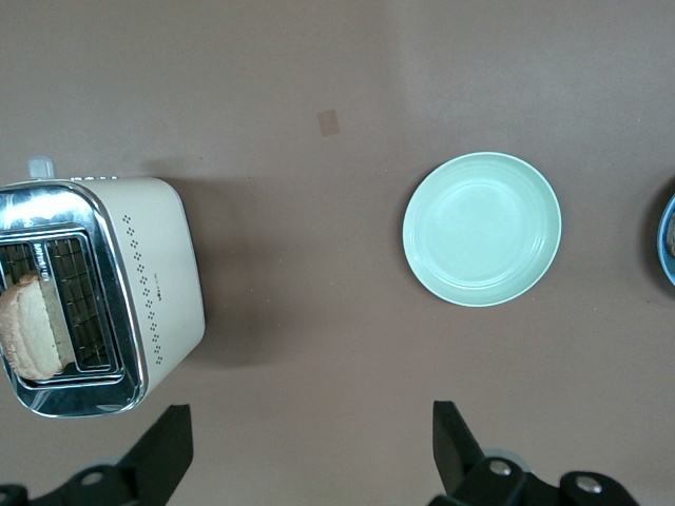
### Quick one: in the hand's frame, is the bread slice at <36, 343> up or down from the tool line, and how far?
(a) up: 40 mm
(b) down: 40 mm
(b) down: 40 mm

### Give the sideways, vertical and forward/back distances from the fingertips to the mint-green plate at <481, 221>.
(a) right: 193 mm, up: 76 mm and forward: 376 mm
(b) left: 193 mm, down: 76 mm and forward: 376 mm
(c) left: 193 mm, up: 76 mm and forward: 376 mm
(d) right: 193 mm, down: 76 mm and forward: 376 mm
(a) right: 193 mm, up: 76 mm and forward: 376 mm

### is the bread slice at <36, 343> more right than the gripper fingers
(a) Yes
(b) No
(b) No

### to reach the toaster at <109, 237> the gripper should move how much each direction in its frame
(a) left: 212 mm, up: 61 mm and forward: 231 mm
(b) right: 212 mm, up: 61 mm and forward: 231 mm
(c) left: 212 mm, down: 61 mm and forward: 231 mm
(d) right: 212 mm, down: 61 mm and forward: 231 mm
(a) left: 212 mm, up: 61 mm and forward: 231 mm

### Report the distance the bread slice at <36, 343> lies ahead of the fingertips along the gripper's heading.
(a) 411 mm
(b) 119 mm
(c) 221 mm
(c) 221 mm

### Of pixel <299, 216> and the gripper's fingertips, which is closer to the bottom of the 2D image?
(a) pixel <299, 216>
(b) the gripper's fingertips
(b) the gripper's fingertips

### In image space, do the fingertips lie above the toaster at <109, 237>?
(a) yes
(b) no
(b) no

